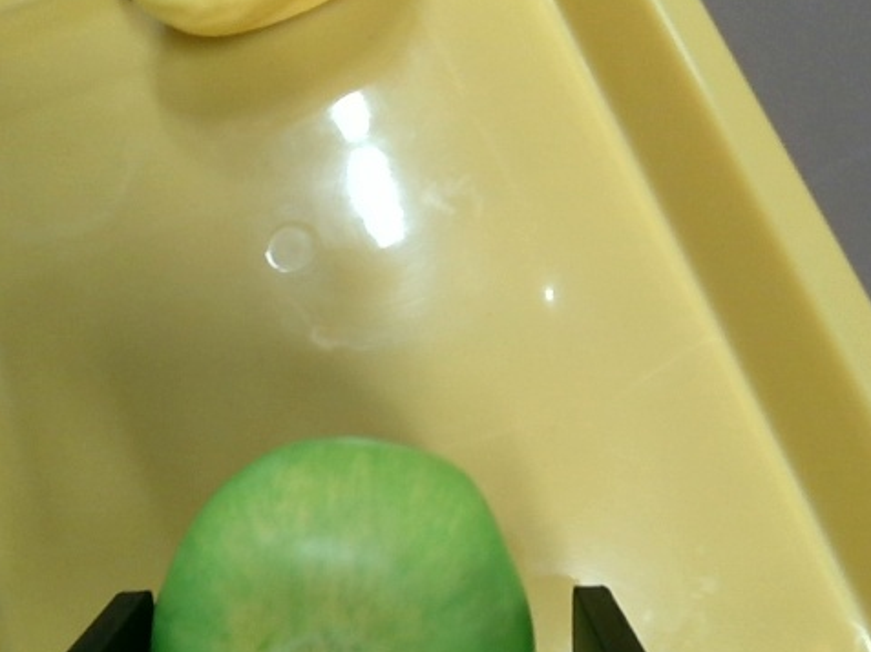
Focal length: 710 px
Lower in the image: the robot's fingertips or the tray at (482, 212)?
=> In the image, the robot's fingertips appear lower than the tray at (482, 212).
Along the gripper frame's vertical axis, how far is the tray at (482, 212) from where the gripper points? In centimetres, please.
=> Move 9.3 centimetres up.
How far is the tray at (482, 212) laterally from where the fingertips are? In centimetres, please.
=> 3.2 centimetres right, approximately.
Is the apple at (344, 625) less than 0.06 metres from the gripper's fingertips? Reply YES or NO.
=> YES.
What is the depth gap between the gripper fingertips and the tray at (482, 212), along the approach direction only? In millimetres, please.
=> 56 millimetres more.
